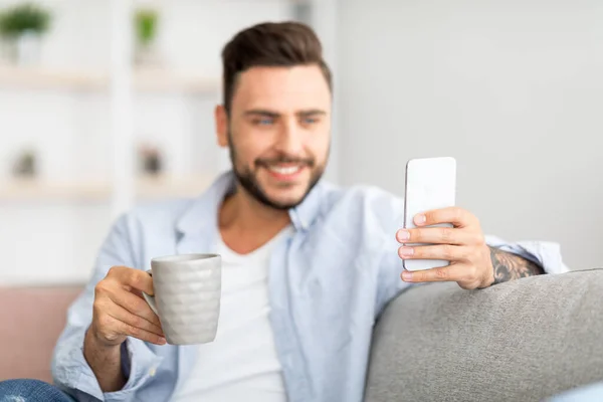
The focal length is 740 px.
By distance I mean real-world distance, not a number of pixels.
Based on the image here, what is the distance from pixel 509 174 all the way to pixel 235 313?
4.18 ft

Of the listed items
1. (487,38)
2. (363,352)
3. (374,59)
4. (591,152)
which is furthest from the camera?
(374,59)

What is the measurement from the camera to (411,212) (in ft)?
3.42

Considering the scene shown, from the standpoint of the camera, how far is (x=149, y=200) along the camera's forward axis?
3.86 metres

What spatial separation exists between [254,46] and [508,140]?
3.66 feet

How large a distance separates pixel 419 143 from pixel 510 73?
0.56 m

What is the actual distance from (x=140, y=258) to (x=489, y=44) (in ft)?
5.03

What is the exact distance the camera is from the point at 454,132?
2660 millimetres

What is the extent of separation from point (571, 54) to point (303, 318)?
4.14ft

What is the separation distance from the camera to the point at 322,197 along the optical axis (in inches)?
62.8

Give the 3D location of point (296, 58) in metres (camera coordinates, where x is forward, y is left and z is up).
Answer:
(1.56, 0.01, 0.30)

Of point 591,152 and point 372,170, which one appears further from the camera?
point 372,170

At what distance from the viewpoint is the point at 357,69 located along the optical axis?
3559 mm

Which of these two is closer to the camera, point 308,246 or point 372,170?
point 308,246

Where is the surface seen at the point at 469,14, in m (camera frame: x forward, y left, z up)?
(2.63, -0.60, 0.66)

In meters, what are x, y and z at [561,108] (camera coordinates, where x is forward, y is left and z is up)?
(2.18, -0.77, 0.27)

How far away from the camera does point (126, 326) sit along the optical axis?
1.09 meters

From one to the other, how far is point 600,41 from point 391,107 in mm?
1185

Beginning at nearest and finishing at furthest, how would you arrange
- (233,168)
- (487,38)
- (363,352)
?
(363,352), (233,168), (487,38)

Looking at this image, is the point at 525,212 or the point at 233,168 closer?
the point at 233,168

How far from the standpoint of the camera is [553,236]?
221cm

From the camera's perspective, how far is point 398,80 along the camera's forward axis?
305 centimetres

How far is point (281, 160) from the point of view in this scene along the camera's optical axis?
152 cm
